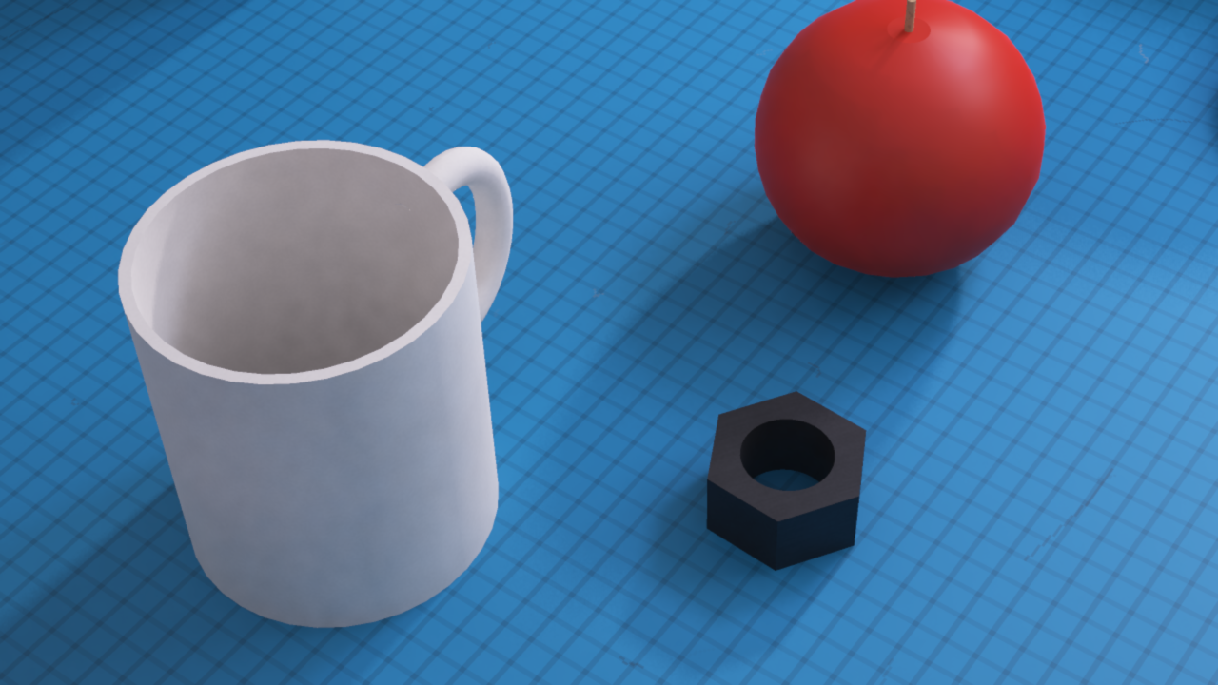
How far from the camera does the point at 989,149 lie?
21.00 inches

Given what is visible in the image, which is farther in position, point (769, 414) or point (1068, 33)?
point (1068, 33)

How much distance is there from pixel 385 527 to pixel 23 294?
172mm

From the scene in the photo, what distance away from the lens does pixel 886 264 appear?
21.74 inches

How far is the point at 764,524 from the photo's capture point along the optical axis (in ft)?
1.639

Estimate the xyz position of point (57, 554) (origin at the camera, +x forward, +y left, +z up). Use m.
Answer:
(0.520, 0.144, -0.055)

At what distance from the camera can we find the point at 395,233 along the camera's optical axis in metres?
0.505

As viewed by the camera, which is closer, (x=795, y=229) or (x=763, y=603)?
(x=763, y=603)

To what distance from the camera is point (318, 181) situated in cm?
49.8

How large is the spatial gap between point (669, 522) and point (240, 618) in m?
0.113

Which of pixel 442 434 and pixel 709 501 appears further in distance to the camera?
pixel 709 501

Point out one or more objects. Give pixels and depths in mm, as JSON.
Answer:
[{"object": "mug", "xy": [343, 443], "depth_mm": 453}]

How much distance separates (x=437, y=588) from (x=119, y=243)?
0.556 ft

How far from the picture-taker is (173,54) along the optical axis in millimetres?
666

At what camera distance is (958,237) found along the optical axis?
0.544 metres

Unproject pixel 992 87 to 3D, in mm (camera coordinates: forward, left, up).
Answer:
(535, -103, 69)

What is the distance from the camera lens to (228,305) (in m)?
0.515

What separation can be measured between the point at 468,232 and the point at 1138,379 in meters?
0.202
